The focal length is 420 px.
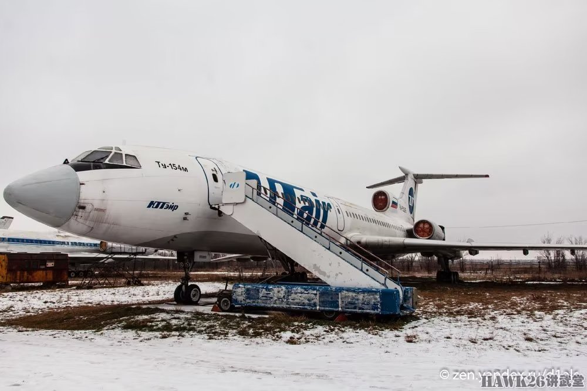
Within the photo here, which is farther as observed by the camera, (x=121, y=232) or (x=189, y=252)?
(x=189, y=252)

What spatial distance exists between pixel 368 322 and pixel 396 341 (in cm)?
167

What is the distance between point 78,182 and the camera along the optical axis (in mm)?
8461

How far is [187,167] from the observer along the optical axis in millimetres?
10602

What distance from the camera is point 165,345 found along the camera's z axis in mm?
6672

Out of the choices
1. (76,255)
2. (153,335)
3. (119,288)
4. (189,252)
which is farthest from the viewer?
(76,255)

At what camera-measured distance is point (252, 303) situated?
9.34m

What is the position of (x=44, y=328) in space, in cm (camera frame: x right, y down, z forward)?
(-526, 281, 888)

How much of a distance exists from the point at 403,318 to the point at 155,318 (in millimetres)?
5341

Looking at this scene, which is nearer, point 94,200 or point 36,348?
point 36,348

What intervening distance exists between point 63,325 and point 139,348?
13.0 feet

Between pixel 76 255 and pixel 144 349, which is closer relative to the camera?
pixel 144 349

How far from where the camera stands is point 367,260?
9328mm

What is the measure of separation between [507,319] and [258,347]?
17.4ft

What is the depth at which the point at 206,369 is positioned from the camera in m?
5.03

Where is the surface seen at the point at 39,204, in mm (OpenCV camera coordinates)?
(-4804, 167, 7953)

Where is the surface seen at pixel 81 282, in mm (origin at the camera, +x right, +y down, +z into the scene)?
(-13426, 5534, 26594)

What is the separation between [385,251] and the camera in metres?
19.2

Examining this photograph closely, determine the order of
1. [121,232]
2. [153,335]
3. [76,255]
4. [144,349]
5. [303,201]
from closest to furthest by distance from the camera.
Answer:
1. [144,349]
2. [153,335]
3. [121,232]
4. [303,201]
5. [76,255]

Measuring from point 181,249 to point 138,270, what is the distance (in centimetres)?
5280

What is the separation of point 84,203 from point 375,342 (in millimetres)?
6172

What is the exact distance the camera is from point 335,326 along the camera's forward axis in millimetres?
7926

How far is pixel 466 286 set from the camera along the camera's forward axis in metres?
19.6
